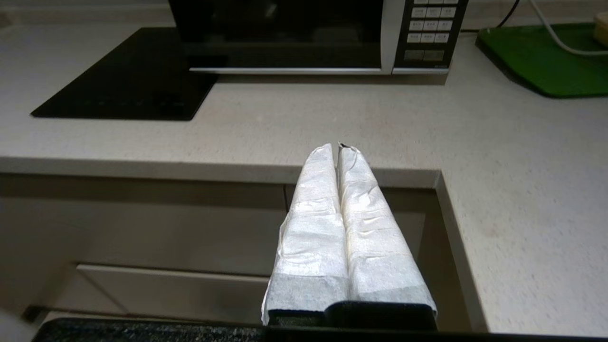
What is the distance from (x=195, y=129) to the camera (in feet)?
1.67

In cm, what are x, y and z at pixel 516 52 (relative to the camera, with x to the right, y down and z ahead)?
(43.4, -24.8, 61.6)

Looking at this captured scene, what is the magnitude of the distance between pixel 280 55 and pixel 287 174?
0.791ft

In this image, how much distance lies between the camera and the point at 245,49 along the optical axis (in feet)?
1.79

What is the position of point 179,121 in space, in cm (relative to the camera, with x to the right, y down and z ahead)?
(-21.9, -8.9, 53.0)

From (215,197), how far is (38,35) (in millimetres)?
892

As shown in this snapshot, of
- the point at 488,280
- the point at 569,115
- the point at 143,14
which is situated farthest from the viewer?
the point at 143,14

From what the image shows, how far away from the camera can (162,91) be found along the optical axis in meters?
0.60

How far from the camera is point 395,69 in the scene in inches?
21.38

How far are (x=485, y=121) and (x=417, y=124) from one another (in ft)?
0.34

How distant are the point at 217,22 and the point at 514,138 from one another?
1.666 ft

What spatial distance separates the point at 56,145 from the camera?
1.697 ft

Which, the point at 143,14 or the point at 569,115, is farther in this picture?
the point at 143,14

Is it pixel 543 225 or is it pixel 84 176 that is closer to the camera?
pixel 543 225

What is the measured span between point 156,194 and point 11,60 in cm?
66.6

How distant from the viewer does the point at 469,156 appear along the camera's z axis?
421mm

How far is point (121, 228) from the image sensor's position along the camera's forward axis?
612 millimetres

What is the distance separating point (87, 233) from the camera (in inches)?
25.22

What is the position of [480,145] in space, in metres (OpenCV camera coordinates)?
(0.253, -0.038, 0.433)

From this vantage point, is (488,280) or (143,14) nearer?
(488,280)

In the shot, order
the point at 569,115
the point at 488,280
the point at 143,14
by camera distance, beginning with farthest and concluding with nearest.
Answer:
the point at 143,14 → the point at 569,115 → the point at 488,280

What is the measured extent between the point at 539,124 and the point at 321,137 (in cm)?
33.3

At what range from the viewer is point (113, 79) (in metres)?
0.66
